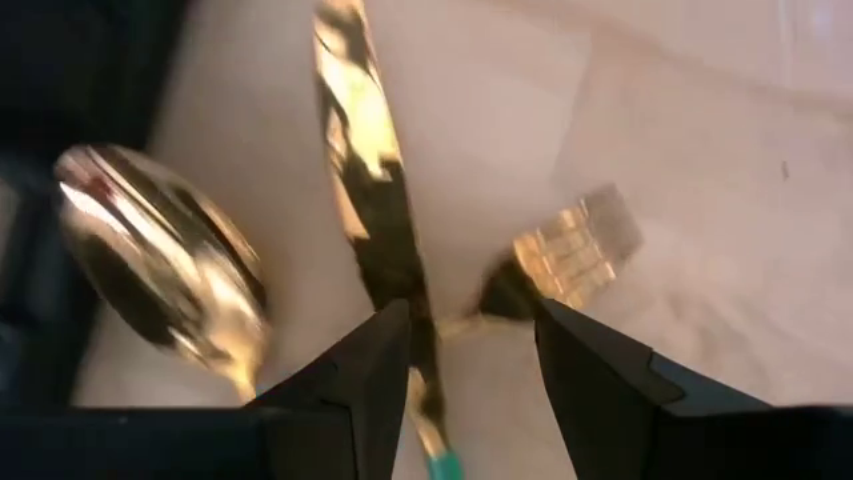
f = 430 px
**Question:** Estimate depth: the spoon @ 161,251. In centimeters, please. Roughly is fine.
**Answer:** 11

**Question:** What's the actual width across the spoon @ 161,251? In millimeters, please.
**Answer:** 38

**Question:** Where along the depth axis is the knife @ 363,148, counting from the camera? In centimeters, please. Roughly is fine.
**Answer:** 13

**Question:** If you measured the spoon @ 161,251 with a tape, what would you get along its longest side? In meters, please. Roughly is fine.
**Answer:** 0.07

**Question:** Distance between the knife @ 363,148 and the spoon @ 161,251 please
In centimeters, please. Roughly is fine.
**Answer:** 6

